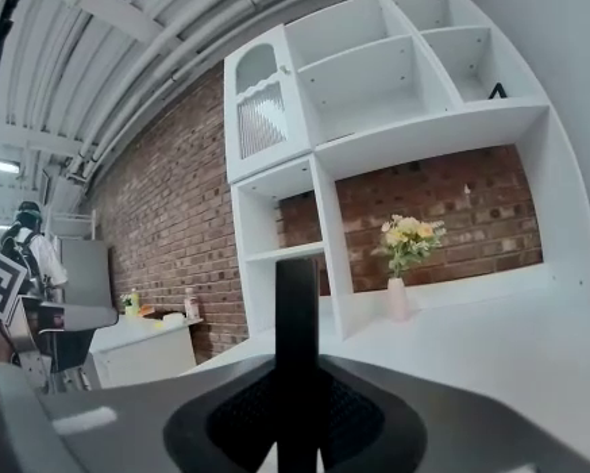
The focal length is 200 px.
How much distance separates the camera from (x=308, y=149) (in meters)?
0.523

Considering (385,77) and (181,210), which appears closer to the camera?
(385,77)

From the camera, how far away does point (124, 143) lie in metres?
1.853

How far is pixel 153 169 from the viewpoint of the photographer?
1457mm

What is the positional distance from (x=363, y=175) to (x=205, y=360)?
4.367 feet

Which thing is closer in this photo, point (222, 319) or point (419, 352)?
point (419, 352)

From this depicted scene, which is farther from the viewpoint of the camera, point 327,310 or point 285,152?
point 327,310

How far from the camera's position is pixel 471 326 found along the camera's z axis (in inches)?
14.06

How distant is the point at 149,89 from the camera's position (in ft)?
4.229

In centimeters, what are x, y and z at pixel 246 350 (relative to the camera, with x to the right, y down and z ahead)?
(-12.7, 29.4, 47.3)

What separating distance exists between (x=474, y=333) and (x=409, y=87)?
83.7cm

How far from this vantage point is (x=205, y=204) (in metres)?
1.133

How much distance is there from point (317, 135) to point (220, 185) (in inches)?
26.76

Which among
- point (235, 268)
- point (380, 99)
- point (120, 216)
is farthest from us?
point (120, 216)

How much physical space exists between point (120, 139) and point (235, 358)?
266.3 centimetres

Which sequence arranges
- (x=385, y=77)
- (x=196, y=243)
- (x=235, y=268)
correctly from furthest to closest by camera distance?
(x=196, y=243)
(x=235, y=268)
(x=385, y=77)

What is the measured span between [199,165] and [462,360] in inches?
57.27

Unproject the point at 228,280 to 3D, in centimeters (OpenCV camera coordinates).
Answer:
(-34.7, 22.7, 102.1)

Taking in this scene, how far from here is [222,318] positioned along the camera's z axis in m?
1.029

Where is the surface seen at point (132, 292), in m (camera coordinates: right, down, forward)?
(-1.330, 0.438, 1.377)

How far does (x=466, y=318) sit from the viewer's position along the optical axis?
1.334 ft

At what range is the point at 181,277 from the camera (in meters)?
1.192

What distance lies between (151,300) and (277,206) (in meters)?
1.285
